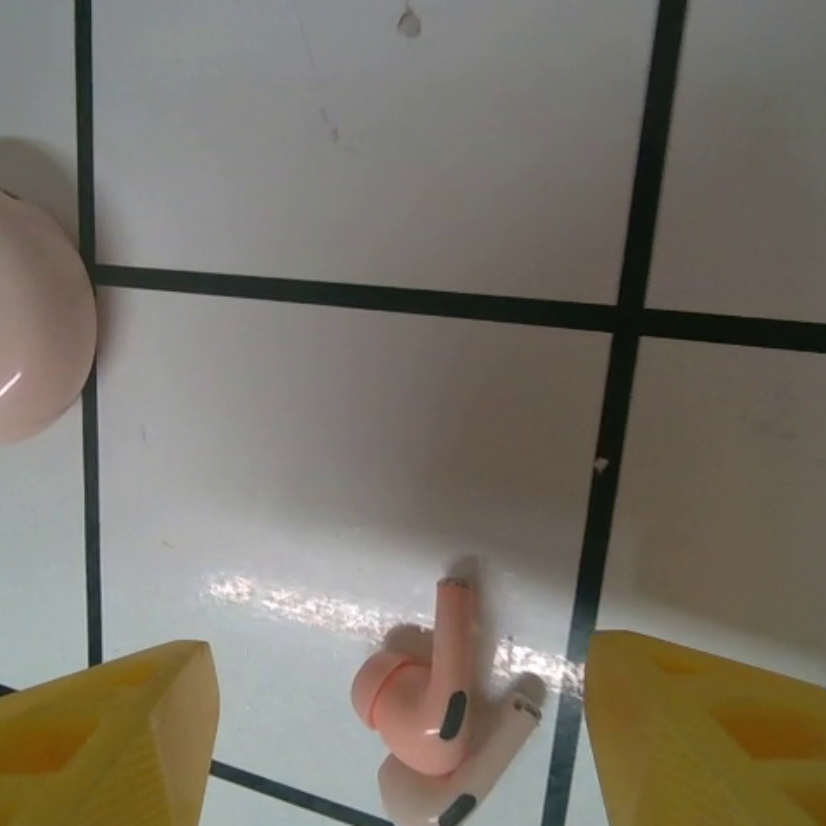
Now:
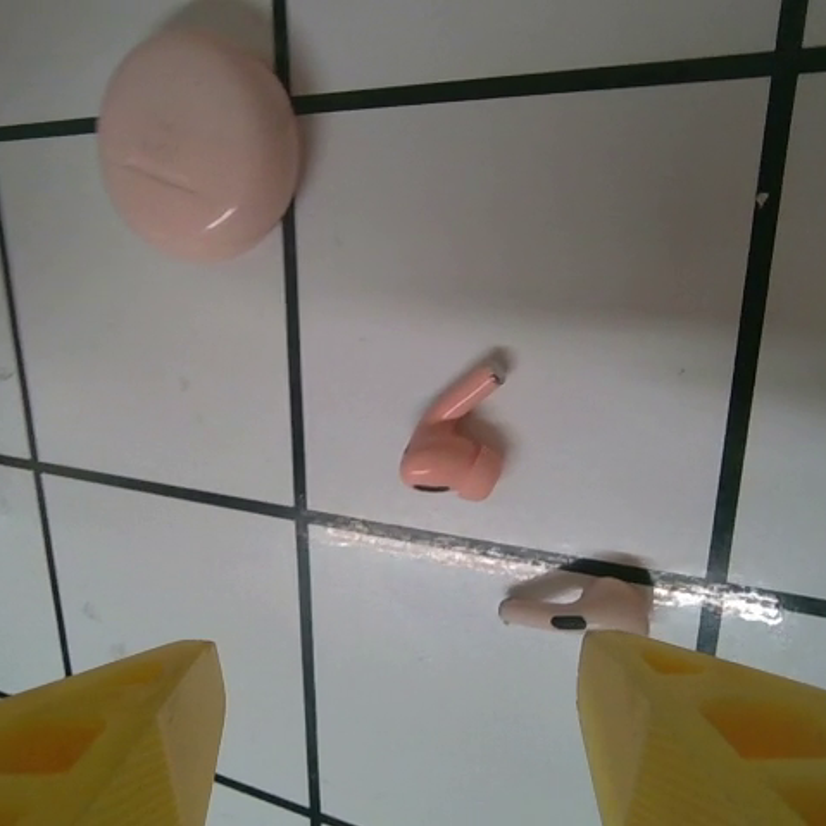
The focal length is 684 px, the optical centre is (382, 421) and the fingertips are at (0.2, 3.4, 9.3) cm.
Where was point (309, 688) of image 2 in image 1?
out of view
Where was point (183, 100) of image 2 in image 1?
out of view
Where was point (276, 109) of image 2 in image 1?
[58, 289]
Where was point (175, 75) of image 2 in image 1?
out of view
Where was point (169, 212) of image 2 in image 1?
out of view
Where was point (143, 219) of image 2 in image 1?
out of view
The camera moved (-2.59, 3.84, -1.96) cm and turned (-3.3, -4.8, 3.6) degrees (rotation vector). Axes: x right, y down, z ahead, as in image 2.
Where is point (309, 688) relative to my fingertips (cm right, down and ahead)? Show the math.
Same point in image 1: out of view, so can't triangulate
Depth by eye ≈ 19.6 cm
Right of the camera = (x - centre x) × depth / focal length = (309 - 382) × 19.6 / 684 = -2.1 cm
Down from the camera = (y - centre y) × depth / focal length = (688 - 421) × 19.6 / 684 = 7.7 cm
Offset = (right, down, depth) - fingertips = (-2.1, 7.7, 19.6) - (0.2, 3.4, 9.3) = (-2.3, 4.3, 10.3) cm
Between the fingers? no
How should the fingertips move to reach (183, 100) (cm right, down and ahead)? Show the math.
Same point in image 1: out of view, so can't triangulate
Depth by eye ≈ 14.2 cm
Right of the camera = (x - centre x) × depth / focal length = (183 - 382) × 14.2 / 684 = -4.1 cm
Down from the camera = (y - centre y) × depth / focal length = (100 - 421) × 14.2 / 684 = -6.7 cm
Offset = (right, down, depth) - fingertips = (-4.1, -6.7, 14.2) - (0.2, 3.4, 9.3) = (-4.3, -10.1, 4.9) cm
Between the fingers? no
